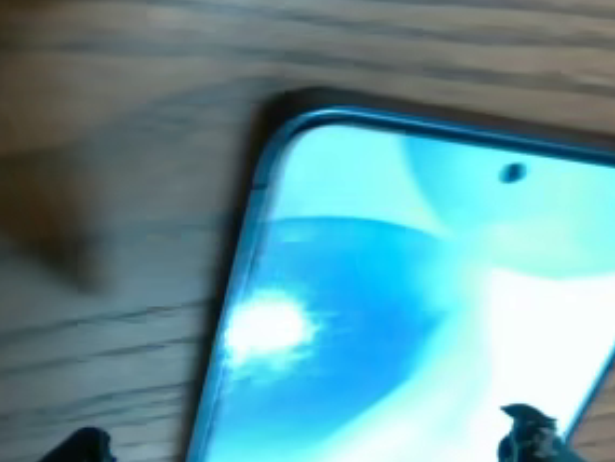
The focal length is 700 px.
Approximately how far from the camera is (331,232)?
0.351 ft

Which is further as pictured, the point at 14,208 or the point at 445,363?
the point at 445,363

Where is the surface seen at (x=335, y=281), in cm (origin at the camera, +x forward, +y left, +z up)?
(11.2, -0.4, -0.8)

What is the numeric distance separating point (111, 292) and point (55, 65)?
0.04 metres

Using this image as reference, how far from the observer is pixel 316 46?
9.8cm

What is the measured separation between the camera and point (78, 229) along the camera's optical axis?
0.338 ft

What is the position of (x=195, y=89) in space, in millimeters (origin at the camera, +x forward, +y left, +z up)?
(97, 16, 20)

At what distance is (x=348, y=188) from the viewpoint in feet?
0.34

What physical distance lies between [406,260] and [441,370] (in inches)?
1.02

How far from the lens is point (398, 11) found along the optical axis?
9.8 centimetres

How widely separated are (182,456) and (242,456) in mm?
13

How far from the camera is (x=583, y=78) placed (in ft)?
0.36

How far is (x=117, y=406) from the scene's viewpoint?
0.12 metres

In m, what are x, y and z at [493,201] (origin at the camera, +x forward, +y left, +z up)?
(0.111, -0.029, 0.005)

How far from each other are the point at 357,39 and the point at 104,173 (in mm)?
41

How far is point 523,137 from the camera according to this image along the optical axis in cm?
11.1

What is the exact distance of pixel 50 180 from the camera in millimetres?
98

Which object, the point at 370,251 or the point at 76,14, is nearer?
the point at 76,14

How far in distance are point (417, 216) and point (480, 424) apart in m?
0.05

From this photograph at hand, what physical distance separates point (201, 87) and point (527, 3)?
4.9 centimetres
